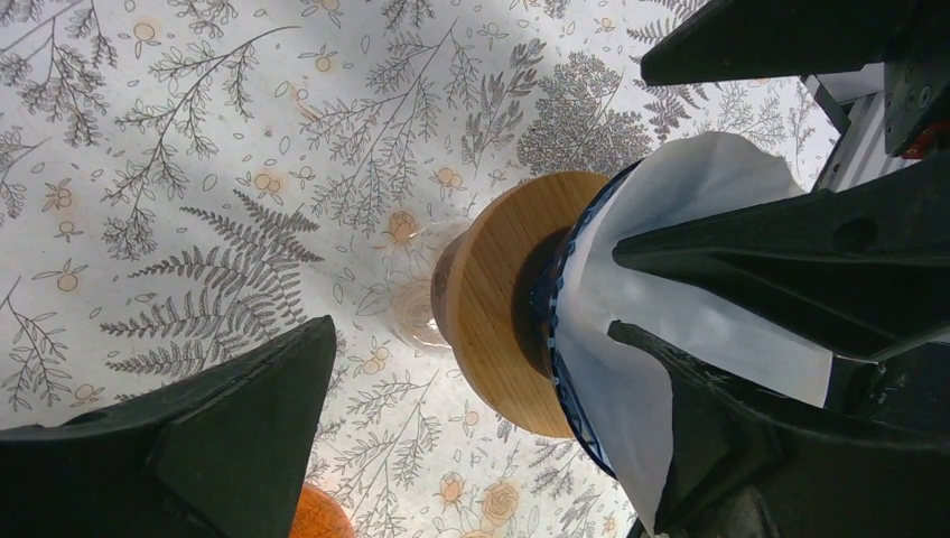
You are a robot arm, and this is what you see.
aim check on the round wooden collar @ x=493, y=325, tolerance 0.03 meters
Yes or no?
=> yes
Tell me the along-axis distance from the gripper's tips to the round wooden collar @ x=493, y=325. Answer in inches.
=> about 0.5 inches
